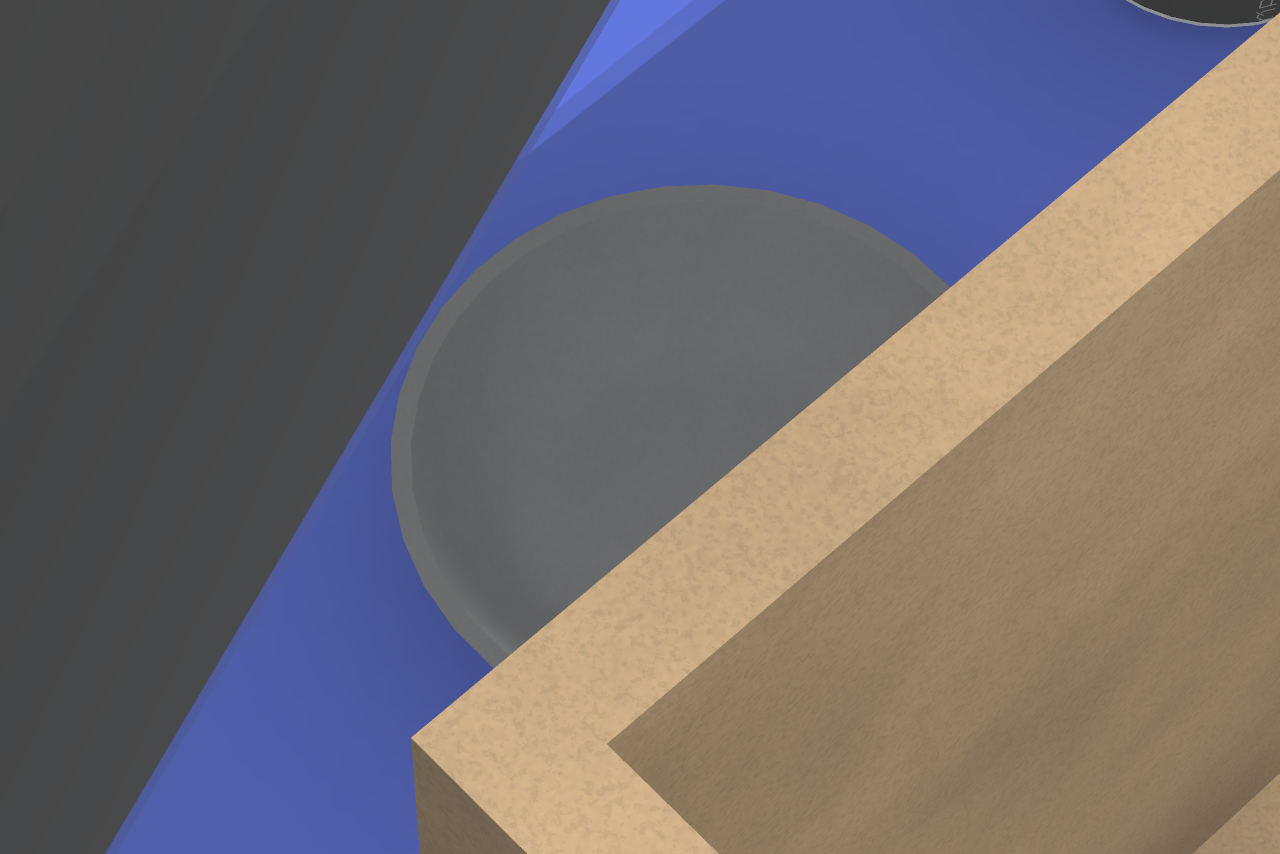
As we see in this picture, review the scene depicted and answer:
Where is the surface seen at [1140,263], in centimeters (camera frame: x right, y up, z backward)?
(4.9, 1.6, -41.6)

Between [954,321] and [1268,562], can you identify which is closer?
[954,321]

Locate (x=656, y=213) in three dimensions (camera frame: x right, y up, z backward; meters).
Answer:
(0.003, 0.032, -0.653)

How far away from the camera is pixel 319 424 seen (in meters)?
1.320

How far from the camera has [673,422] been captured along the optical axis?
653 millimetres

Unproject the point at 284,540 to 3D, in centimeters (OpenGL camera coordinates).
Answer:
(-11.1, -3.5, -133.6)

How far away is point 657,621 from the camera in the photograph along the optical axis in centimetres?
39.7

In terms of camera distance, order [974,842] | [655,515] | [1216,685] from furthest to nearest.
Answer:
[655,515]
[1216,685]
[974,842]

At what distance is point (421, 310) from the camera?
1377 millimetres

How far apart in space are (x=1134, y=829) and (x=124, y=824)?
149 mm

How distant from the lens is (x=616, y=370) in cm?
65.7

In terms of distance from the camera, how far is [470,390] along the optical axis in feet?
2.116

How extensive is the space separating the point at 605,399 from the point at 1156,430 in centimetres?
21.0

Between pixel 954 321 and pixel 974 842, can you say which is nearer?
pixel 954 321

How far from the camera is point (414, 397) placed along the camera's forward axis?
635mm

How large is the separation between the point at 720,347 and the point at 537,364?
2.9 cm

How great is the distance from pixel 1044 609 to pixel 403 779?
0.591ft

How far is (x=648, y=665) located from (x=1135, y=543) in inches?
3.96

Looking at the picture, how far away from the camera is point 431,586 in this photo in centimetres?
62.1

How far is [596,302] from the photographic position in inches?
25.82

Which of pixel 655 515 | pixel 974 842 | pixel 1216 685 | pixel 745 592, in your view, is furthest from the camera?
pixel 655 515

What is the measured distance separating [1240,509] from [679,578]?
4.87 inches
